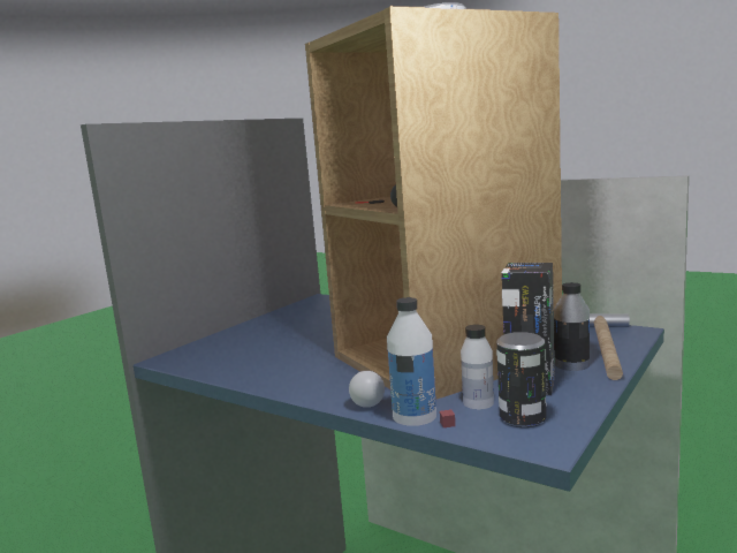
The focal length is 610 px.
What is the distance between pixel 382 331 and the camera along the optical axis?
1.234m

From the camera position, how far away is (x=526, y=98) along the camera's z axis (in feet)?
3.197

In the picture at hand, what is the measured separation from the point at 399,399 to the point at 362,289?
1.125ft

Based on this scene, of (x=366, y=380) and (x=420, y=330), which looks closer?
(x=420, y=330)

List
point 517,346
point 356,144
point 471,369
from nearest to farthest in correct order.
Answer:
1. point 517,346
2. point 471,369
3. point 356,144

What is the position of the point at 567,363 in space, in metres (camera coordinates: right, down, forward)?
(0.340, 0.149, 1.047)

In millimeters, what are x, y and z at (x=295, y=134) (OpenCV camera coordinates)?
(-193, -375, 1616)

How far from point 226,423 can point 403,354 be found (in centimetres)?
76.4

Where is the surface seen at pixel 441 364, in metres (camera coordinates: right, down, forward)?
(0.116, 0.140, 0.971)

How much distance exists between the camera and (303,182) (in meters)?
1.653

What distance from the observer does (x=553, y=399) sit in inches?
37.17

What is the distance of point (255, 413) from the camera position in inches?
61.30

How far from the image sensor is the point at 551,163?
1.021 m

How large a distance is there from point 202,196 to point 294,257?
13.45 inches

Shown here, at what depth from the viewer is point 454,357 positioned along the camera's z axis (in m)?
0.982

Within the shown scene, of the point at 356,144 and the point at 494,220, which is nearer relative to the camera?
the point at 494,220

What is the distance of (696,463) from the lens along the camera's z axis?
2.234 m

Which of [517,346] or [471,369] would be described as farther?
[471,369]

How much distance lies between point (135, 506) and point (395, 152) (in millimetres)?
1933

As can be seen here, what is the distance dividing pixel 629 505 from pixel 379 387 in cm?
93.1

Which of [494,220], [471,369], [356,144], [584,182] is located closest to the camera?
[471,369]

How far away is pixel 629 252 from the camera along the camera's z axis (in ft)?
4.528

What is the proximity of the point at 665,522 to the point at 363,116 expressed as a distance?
119.2cm
